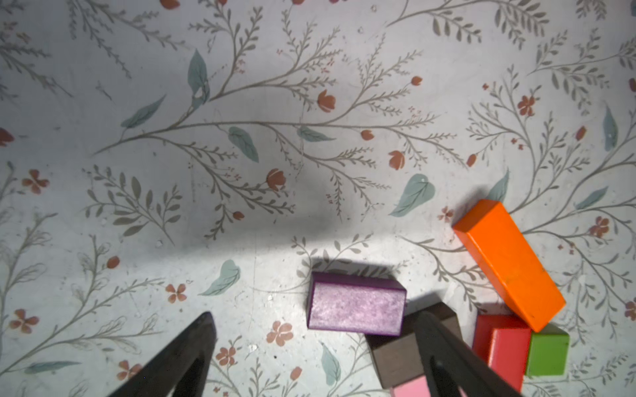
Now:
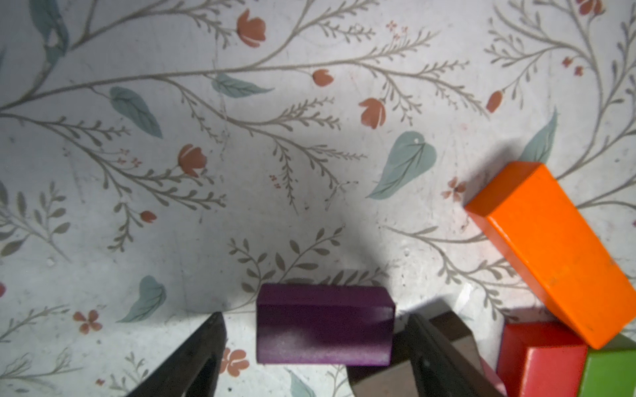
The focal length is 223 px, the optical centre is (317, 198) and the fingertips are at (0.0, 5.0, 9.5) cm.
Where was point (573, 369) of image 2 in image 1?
[523, 345]
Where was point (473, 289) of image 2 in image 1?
[456, 286]
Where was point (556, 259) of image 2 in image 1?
[510, 265]
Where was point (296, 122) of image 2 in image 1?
[348, 161]
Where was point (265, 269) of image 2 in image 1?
[315, 260]
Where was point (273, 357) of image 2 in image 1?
[320, 325]
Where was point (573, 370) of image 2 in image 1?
[523, 346]
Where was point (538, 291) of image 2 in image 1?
[499, 289]
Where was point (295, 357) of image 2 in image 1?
[336, 326]
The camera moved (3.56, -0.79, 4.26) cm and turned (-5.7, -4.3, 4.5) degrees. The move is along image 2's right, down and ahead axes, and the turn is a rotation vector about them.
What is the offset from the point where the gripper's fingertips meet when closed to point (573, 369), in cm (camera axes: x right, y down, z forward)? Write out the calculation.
Same point in image 1: (523, 345)
Lens distortion: small
Without the rotation = (523, 345) rotated by (5.7, 4.3, -4.5) degrees = (554, 308)
Shift in y = 308 - 369 = -61 px
Pixels from centre = 308 - 198 = 110 px
Depth = (focal length * move down - pixels from centre * move ahead) / shift = (223 * (-0.79) - 110 * 4.26) / (-61) = (-176.17 - 468.6) / (-61) = -644.77 / (-61) = 10.6 cm
Right of the camera ~ 12.2 cm
Down from the camera ~ 7.6 cm
Offset = (right, down, depth) - fingertips = (12.2, 7.6, 10.6) - (0.0, 5.0, 9.5) = (12.2, 2.6, 1.1) cm
If I closed now, would that point be between the fingertips? no
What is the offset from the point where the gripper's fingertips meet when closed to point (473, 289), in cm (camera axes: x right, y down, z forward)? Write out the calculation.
Same point in image 1: (456, 286)
Lens distortion: small
Without the rotation = (456, 286) rotated by (5.7, 4.3, -4.5) degrees = (481, 253)
Shift in y = 253 - 289 = -36 px
Pixels from centre = 253 - 198 = 55 px
Depth = (focal length * move down - pixels from centre * move ahead) / shift = (223 * (-0.79) - 55 * 4.26) / (-36) = (-176.17 - 234.3) / (-36) = -410.47 / (-36) = 11.4 cm
Right of the camera ~ 8.0 cm
Down from the camera ~ 4.3 cm
Offset = (right, down, depth) - fingertips = (8.0, 4.3, 11.4) - (0.0, 5.0, 9.5) = (8.0, -0.7, 1.9) cm
If I closed now, would that point be between the fingertips? no
